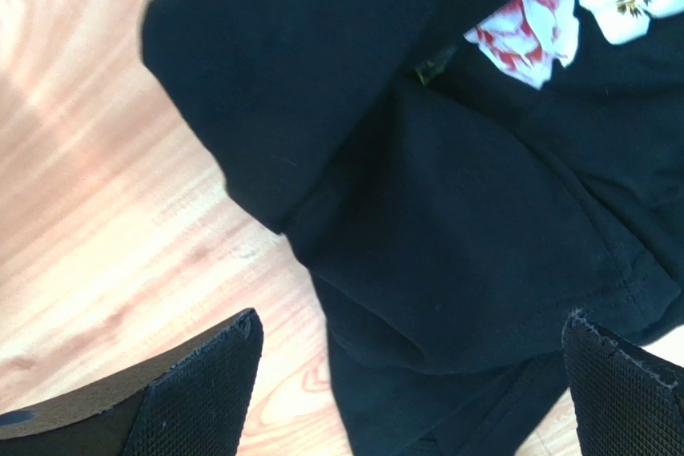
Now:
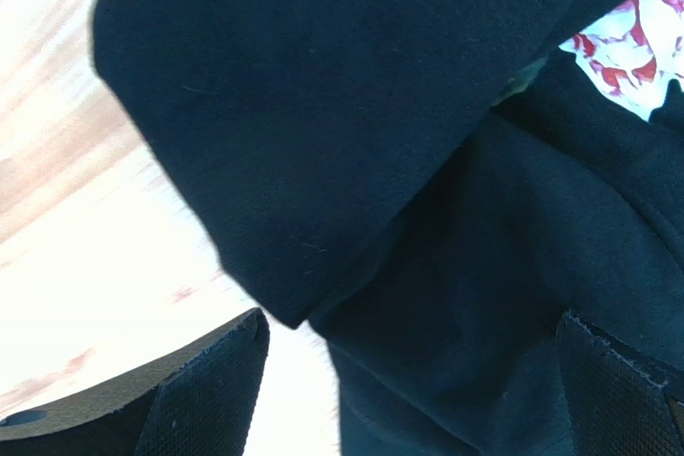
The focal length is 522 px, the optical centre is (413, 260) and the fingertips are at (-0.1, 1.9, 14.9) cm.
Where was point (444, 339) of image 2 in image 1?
[394, 255]
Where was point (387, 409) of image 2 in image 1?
[357, 325]
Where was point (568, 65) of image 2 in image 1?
[473, 51]
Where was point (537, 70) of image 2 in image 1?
[450, 56]
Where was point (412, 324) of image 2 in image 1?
[371, 246]
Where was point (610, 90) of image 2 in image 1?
[507, 67]
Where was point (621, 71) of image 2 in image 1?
[516, 55]
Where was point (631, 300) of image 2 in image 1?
[529, 211]
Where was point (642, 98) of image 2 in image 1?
[534, 74]
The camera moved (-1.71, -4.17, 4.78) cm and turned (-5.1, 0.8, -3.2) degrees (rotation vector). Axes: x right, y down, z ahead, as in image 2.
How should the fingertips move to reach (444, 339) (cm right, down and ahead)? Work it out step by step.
In image 1: (394, 255)
Lens distortion: small
With the camera's turn undone = (394, 255) rotated by (5.1, -0.8, 3.2) degrees = (388, 207)
Disparity in y = 207 - 339 = -132 px
Pixels from centre = 207 - 260 = -53 px
Depth = (focal length * move down - pixels from centre * move ahead) / disparity = (522 * (-4.17) - (-53) * 4.78) / (-132) = (-2176.74 - (-253.34)) / (-132) = -1923.4 / (-132) = 14.6 cm
Right of the camera = (x - centre x) * depth / focal length = (444 - 413) * 14.6 / 522 = 0.9 cm
Down from the camera = (y - centre y) * depth / focal length = (339 - 260) * 14.6 / 522 = 2.2 cm
Offset = (right, down, depth) - fingertips = (0.9, 2.2, 14.6) - (-0.1, 1.9, 14.9) = (1.0, 0.3, -0.3) cm
If I closed now, would that point be between the fingertips? yes
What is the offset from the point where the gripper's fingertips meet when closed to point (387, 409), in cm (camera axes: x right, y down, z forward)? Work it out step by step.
In image 1: (357, 325)
Lens distortion: small
With the camera's turn undone = (357, 325) rotated by (5.1, -0.8, 3.2) degrees = (348, 275)
Disparity in y = 275 - 409 = -134 px
Pixels from centre = 275 - 260 = 15 px
Depth = (focal length * move down - pixels from centre * move ahead) / disparity = (522 * (-4.17) - 15 * 4.78) / (-134) = (-2176.74 - 71.7) / (-134) = -2248.44 / (-134) = 16.8 cm
Right of the camera = (x - centre x) * depth / focal length = (387 - 413) * 16.8 / 522 = -0.8 cm
Down from the camera = (y - centre y) * depth / focal length = (409 - 260) * 16.8 / 522 = 4.8 cm
Offset = (right, down, depth) - fingertips = (-0.8, 4.8, 16.8) - (-0.1, 1.9, 14.9) = (-0.7, 2.9, 1.9) cm
If I closed now, would that point be between the fingertips? no
